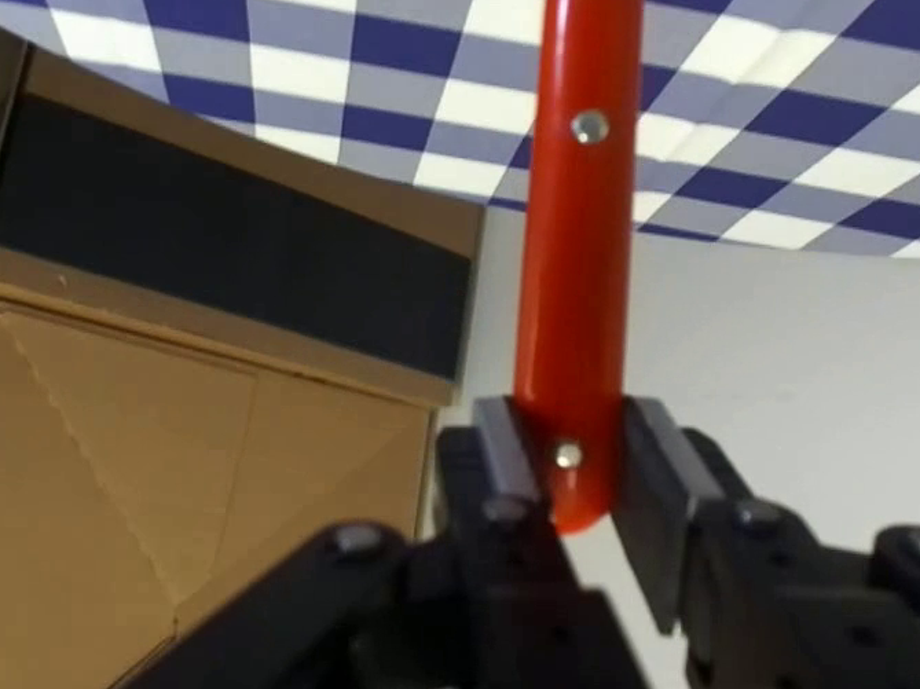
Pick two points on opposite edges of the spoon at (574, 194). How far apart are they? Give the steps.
Actual span ≈ 1.6 cm
Edge pixels: (526, 191), (633, 198)
Span in pixels = sqrt((633 - 526)^2 + (198 - 191)^2) = 107 px
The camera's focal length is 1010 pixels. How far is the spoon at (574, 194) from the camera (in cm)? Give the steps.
Distance from the camera = focal length * actual span / span in pixels = 1010 * 1.6 / 107 = 15.1 cm
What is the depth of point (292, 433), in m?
1.094
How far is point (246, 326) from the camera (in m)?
1.031
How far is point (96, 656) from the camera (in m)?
0.982
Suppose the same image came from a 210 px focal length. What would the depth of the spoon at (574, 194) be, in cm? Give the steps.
Distance from the camera = focal length * actual span / span in pixels = 210 * 1.6 / 107 = 3.1 cm
